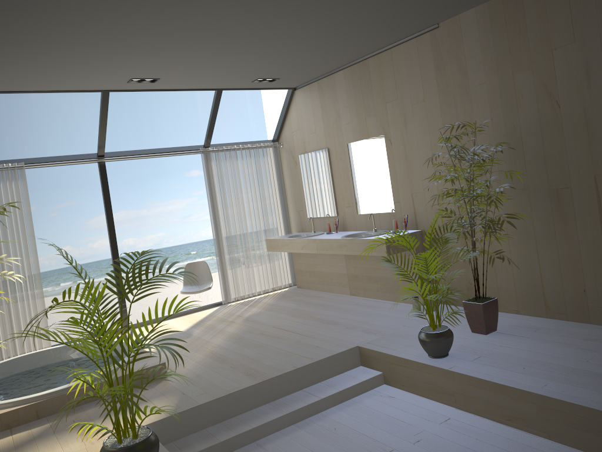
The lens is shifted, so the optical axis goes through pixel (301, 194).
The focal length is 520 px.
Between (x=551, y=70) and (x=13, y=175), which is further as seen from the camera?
(x=13, y=175)

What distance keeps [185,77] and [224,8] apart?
6.57 feet

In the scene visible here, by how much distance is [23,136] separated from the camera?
14994 mm

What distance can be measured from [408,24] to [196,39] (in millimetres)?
1954

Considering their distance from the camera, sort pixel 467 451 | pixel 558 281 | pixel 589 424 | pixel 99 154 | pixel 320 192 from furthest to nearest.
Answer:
pixel 320 192 → pixel 99 154 → pixel 558 281 → pixel 467 451 → pixel 589 424

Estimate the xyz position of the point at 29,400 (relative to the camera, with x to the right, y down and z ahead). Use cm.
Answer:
(-198, 149, 378)

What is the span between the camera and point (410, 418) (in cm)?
353

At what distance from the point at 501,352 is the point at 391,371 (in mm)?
841

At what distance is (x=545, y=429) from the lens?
3029 mm

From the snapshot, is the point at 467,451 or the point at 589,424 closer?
the point at 589,424

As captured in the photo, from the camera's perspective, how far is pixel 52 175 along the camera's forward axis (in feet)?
50.4

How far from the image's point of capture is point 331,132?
6536 mm

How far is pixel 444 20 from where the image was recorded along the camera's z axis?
192 inches

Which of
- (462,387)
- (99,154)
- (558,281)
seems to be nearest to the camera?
(462,387)

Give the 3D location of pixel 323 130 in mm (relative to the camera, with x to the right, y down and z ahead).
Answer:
(290, -823, 6662)

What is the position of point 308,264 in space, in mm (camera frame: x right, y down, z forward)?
(108, 949, 7084)

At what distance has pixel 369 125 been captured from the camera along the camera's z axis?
19.5ft

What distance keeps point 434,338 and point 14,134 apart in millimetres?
14665

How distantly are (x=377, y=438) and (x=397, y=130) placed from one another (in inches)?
127

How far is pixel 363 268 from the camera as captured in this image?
6.14m

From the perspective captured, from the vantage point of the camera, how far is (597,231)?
3.98 m

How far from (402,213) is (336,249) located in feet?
2.73
